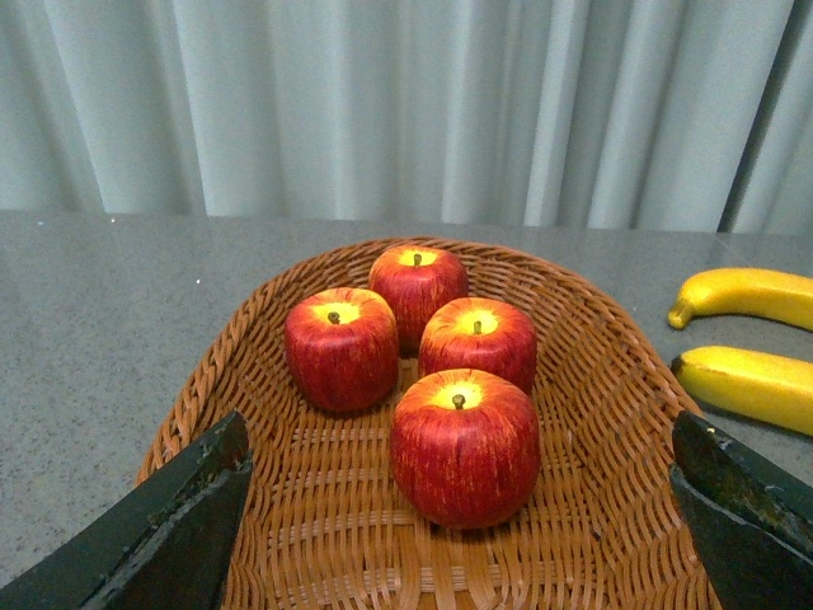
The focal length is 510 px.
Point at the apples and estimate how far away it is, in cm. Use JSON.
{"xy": [466, 442], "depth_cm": 21.2}
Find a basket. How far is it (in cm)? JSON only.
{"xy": [610, 383], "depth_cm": 28.4}
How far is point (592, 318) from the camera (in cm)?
32.1
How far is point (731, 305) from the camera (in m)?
0.440
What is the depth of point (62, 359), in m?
0.378
